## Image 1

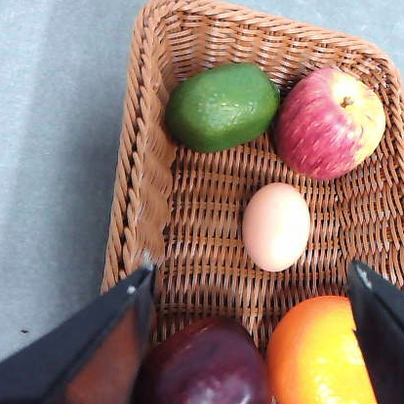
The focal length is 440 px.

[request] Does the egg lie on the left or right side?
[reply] right
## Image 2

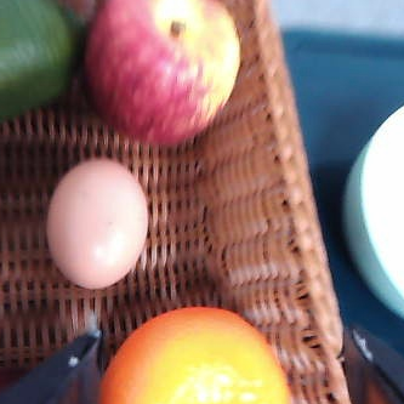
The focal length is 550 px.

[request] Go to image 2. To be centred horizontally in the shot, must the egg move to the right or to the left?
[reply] right
